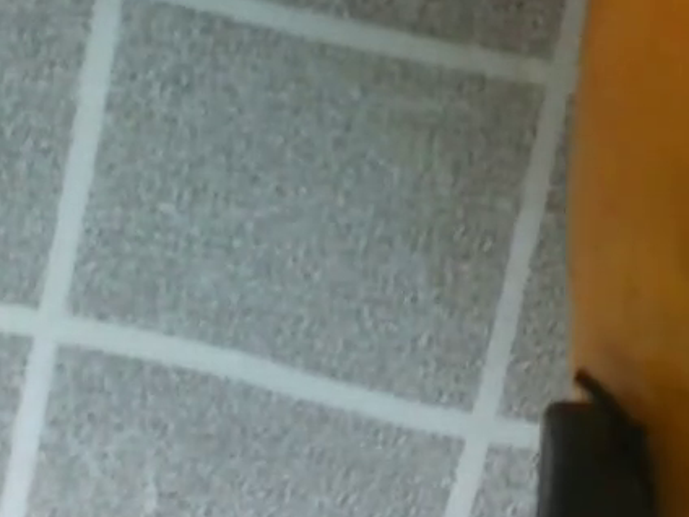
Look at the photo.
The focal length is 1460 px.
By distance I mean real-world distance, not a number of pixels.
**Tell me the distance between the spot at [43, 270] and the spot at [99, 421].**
0.7 inches

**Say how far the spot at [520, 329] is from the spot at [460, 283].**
My estimate is 0.3 inches.

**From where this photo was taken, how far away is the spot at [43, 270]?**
6.4 inches.

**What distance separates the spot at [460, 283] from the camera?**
6.5 inches.

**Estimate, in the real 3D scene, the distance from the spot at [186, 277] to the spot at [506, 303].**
It's about 1.4 inches.

